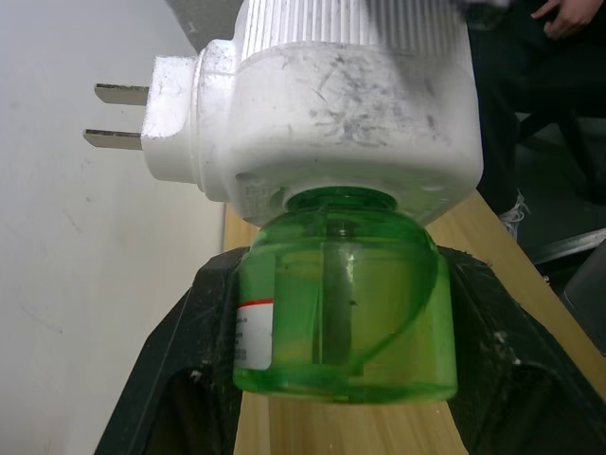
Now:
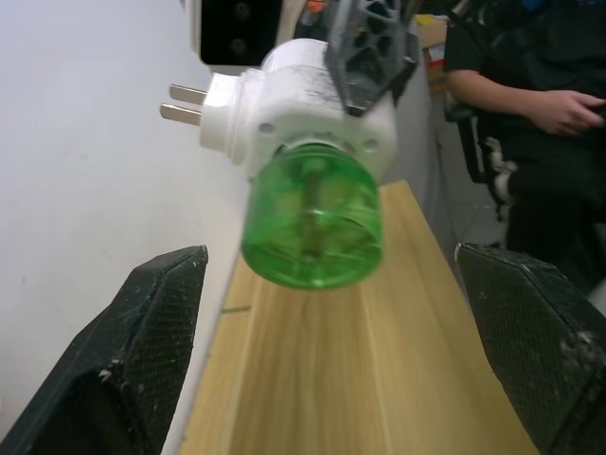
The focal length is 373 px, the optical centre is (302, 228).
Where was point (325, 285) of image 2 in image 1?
moved
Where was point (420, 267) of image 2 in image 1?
hidden
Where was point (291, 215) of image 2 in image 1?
moved
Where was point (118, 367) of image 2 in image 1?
on the gripper
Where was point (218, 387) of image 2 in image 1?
hidden
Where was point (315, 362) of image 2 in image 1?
hidden
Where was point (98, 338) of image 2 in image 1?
on the gripper
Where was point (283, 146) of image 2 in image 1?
moved
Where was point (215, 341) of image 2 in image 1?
hidden
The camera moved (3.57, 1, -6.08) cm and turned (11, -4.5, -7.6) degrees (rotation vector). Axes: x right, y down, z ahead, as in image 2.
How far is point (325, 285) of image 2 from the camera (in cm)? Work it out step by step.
Match in image 1: it moved, so can't triangulate
Estimated depth ≈ 12.0 cm
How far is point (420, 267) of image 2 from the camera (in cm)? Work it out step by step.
Match in image 1: hidden, so can't triangulate
Estimated depth ≈ 45.2 cm
